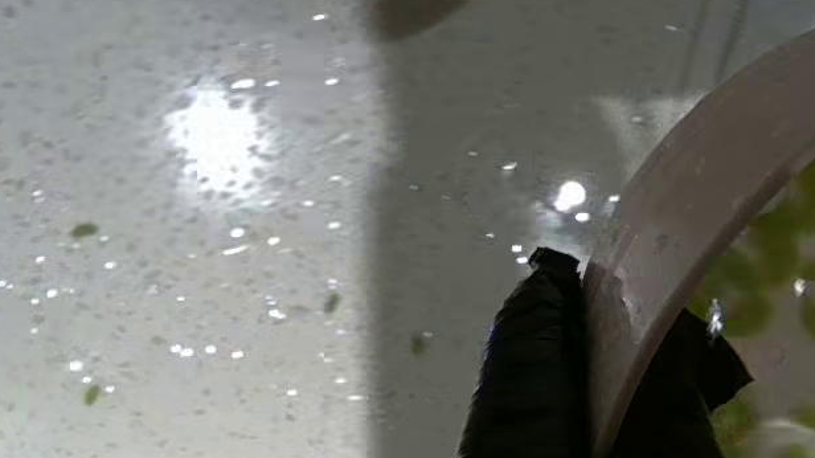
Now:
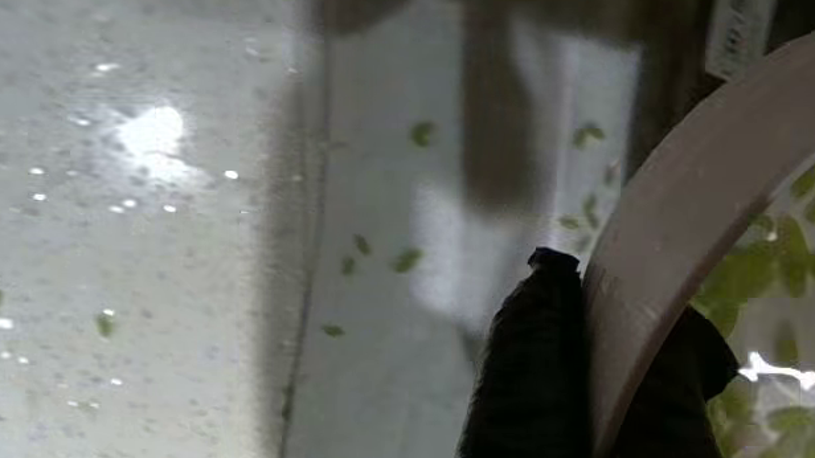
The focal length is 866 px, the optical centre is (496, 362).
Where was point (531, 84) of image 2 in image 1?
out of view
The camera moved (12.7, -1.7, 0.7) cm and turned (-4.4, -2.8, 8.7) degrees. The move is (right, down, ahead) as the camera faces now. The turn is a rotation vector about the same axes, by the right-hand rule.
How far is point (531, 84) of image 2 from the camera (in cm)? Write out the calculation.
Same point in image 1: out of view, so can't triangulate
Depth by eye ≈ 31.7 cm
